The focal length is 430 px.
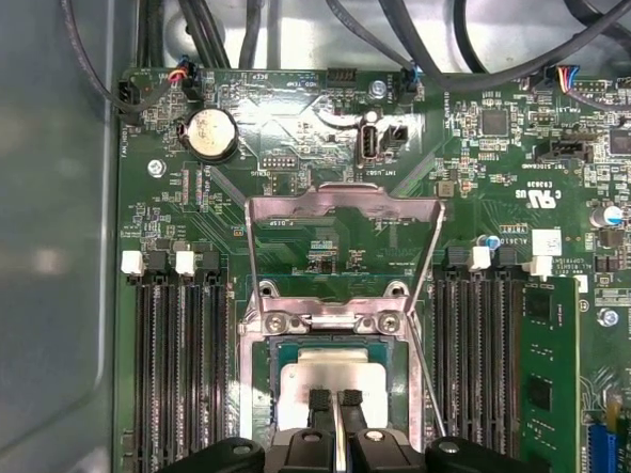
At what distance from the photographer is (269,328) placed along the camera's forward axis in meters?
0.17

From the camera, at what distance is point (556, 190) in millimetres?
186

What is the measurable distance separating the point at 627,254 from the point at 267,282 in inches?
6.22

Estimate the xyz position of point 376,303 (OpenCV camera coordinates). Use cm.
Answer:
(2.5, 2.8, 17.4)

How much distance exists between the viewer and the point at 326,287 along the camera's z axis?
0.18m

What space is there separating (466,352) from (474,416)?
2.7 centimetres

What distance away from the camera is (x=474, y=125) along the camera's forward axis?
187 millimetres

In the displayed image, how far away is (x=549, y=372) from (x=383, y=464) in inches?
3.85

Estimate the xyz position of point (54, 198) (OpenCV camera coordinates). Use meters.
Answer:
(-0.084, -0.012, 0.136)

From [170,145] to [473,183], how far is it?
132 millimetres

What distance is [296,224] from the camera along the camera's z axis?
7.09 inches

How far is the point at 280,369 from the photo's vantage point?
17.0cm

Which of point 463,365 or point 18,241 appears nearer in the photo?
point 18,241

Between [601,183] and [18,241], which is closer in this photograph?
[18,241]

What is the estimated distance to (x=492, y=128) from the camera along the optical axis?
186 millimetres

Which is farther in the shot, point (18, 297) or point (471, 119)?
point (471, 119)

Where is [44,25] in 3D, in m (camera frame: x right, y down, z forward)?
(-0.084, -0.065, 0.130)

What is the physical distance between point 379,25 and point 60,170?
152mm

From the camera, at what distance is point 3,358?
112mm

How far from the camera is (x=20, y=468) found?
119 mm

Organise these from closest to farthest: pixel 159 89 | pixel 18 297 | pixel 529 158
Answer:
pixel 18 297 → pixel 159 89 → pixel 529 158

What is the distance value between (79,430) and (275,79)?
0.520ft

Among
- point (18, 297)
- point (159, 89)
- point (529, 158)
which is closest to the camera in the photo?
point (18, 297)
